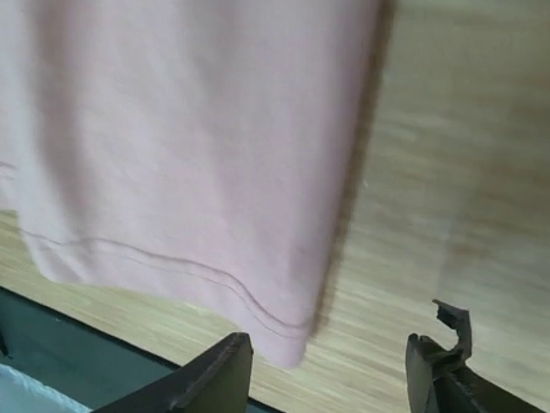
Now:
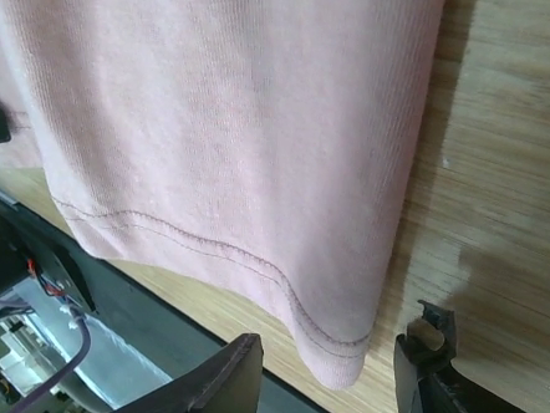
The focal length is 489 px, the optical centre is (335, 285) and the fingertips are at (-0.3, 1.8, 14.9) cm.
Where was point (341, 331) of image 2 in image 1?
[294, 318]
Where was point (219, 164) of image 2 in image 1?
[189, 195]
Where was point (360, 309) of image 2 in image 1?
[309, 298]
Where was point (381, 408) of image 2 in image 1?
[317, 389]
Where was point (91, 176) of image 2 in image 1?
[67, 209]
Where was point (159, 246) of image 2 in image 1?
[121, 268]
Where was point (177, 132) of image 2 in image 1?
[154, 171]
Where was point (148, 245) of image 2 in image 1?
[109, 268]
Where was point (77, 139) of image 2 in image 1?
[60, 179]
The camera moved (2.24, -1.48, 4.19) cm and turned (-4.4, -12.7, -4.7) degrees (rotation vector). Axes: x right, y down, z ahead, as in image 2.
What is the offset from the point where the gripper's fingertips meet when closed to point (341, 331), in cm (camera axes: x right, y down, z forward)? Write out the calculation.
Same point in image 1: (294, 318)
Lens distortion: small
With the camera's turn undone = (294, 318) rotated by (4.4, 12.7, 4.7) degrees = (402, 281)
Shift in x = 402 - 341 = 61 px
Pixels from centre = 402 - 335 = 67 px
Depth = (focal length * move right - pixels from centre * move ahead) / shift = (489 * 2.24 - 67 * 4.19) / 61 = (1095.36 - 280.73) / 61 = 814.63 / 61 = 13.4 cm
Right of the camera = (x - centre x) * depth / focal length = (341 - 335) * 13.4 / 489 = 0.2 cm
Down from the camera = (y - centre y) * depth / focal length = (331 - 285) * 13.4 / 489 = 1.3 cm
Offset = (right, down, depth) - fingertips = (0.2, 1.3, 13.4) - (-0.3, 1.8, 14.9) = (0.5, -0.5, -1.5) cm
Is that point where the fingertips would close? maybe
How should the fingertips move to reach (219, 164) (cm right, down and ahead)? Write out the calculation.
Same point in image 1: (189, 195)
Lens distortion: small
With the camera's turn undone = (189, 195) rotated by (4.4, 12.7, 4.7) degrees = (309, 153)
Shift in x = 309 - 219 = 90 px
Pixels from centre = 309 - 335 = -26 px
Depth = (focal length * move right - pixels from centre * move ahead) / shift = (489 * 2.24 - (-26) * 4.19) / 90 = (1095.36 - (-108.94)) / 90 = 1204.3 / 90 = 13.4 cm
Right of the camera = (x - centre x) * depth / focal length = (219 - 335) * 13.4 / 489 = -3.2 cm
Down from the camera = (y - centre y) * depth / focal length = (164 - 285) * 13.4 / 489 = -3.3 cm
Offset = (right, down, depth) - fingertips = (-3.2, -3.3, 13.4) - (-0.3, 1.8, 14.9) = (-2.9, -5.1, -1.5) cm
Is that point where the fingertips would close? no
